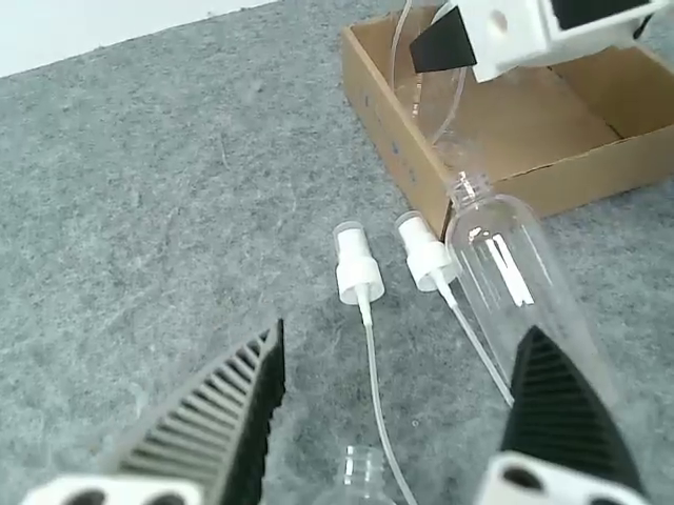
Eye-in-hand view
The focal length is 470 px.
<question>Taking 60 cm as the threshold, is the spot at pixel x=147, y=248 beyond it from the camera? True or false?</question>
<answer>False.</answer>
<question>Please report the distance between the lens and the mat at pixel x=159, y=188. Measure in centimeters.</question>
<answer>31.5 cm.</answer>
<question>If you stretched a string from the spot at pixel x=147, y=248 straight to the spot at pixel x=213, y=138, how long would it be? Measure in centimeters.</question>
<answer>9.7 cm.</answer>
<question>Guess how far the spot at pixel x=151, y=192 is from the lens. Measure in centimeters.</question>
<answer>31.5 cm.</answer>
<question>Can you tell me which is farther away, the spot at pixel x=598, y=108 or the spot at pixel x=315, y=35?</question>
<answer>The spot at pixel x=315, y=35.</answer>
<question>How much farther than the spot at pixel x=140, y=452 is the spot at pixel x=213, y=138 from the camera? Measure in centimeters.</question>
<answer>25.3 cm.</answer>
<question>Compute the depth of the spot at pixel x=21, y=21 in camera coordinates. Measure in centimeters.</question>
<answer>39.0 cm.</answer>
